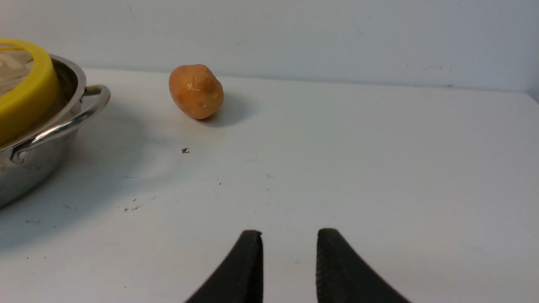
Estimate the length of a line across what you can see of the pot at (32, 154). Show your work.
True size ≈ 14.8 cm
Edge pixels: (10, 201), (83, 71)
Size in the image = √((83 − 10)² + (201 − 71)²) = 149 px
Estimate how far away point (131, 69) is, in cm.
61.7
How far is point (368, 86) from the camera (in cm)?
57.0
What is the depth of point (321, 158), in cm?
42.0
